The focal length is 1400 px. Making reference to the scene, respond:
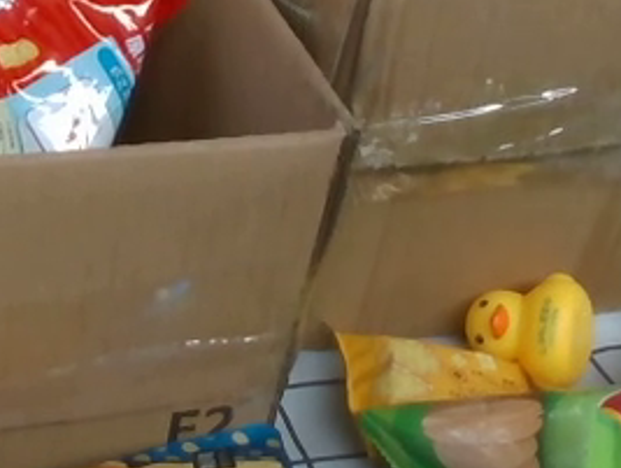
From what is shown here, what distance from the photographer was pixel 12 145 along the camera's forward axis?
18.53 inches

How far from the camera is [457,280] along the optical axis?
23.31 inches

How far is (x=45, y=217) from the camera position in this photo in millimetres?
413

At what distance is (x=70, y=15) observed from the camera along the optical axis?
1.710 feet

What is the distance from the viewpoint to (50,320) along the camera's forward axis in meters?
0.441

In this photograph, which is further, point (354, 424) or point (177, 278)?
point (354, 424)

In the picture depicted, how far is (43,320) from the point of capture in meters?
0.439

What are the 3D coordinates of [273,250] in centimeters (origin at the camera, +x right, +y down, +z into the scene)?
(-1.2, 0.5, 46.1)

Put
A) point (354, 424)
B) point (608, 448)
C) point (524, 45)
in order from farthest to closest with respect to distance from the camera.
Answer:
point (354, 424) → point (524, 45) → point (608, 448)

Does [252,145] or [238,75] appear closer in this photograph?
[252,145]

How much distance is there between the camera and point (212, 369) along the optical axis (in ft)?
1.596

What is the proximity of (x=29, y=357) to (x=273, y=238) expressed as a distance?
0.290ft

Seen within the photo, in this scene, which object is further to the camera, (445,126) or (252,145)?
(445,126)

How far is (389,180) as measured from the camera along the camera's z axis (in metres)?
0.532

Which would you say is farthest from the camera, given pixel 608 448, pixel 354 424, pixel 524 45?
pixel 354 424

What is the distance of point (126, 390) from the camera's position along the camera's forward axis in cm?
47.5

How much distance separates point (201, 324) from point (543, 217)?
17.6 cm

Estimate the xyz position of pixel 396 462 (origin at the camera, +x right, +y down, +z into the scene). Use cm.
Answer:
(3.1, 8.3, 51.5)

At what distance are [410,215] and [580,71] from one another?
81 mm

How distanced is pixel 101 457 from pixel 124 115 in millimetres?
131

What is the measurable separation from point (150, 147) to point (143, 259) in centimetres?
4.0

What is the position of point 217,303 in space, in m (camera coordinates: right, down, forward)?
(-0.031, 0.023, 0.466)

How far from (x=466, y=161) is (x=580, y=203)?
0.226 ft
